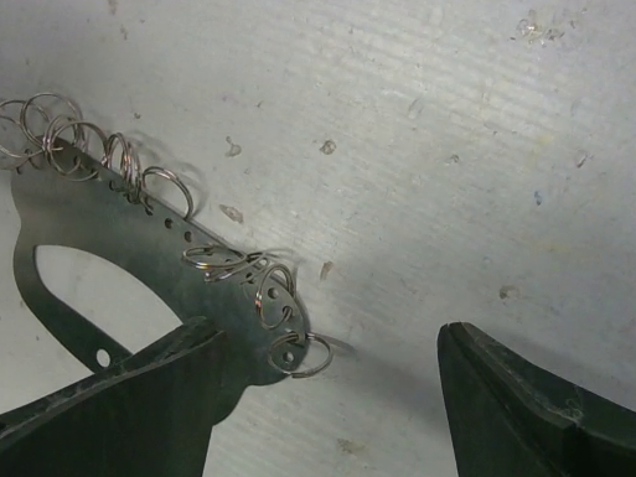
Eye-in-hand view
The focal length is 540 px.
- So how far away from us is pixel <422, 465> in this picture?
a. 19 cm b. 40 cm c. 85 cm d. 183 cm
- a.
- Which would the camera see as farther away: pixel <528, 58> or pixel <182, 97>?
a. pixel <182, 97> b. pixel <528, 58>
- a.
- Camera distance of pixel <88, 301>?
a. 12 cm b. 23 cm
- b.
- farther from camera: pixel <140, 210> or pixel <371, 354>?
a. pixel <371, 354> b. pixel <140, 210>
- b.
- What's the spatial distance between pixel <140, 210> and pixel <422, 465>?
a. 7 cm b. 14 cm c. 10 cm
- b.
